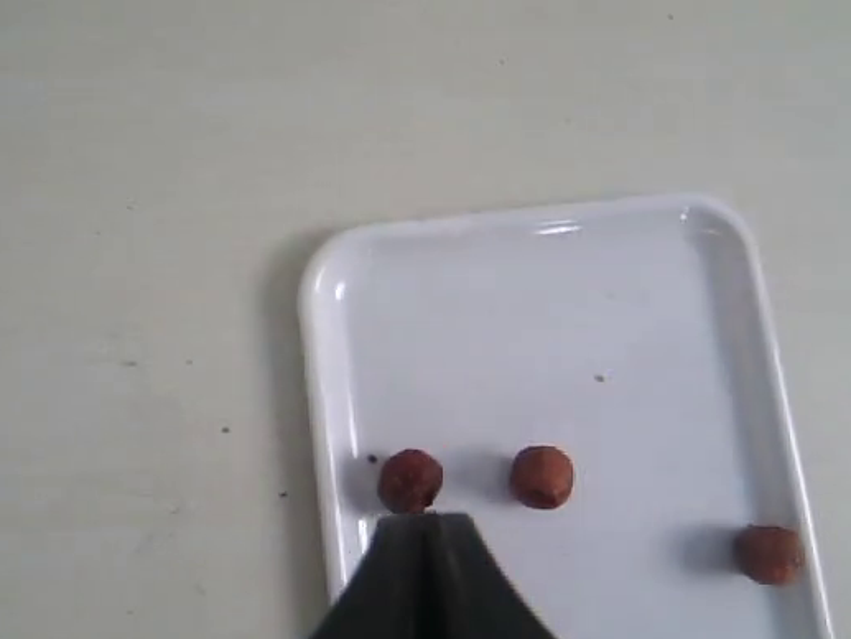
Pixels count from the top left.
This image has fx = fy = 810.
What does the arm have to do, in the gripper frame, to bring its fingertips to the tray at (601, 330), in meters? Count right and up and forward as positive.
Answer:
(+0.077, -0.036, +0.220)
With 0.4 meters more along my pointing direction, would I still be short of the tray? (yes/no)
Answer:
No
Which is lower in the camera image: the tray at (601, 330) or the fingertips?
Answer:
The fingertips
